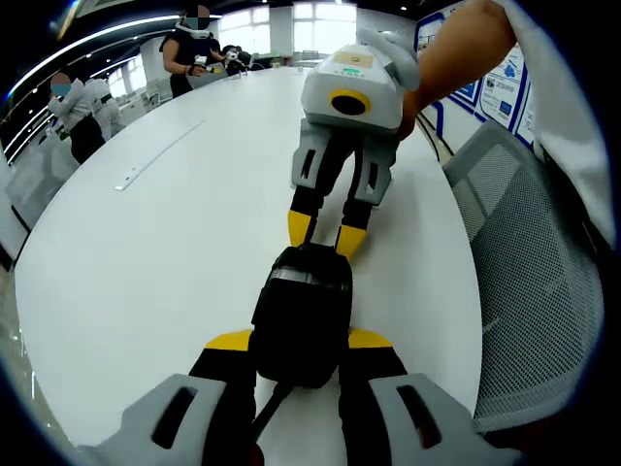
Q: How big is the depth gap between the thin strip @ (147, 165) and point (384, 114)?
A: 21.1 centimetres
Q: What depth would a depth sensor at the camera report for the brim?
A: not in this picture
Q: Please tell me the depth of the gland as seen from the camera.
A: not in this picture
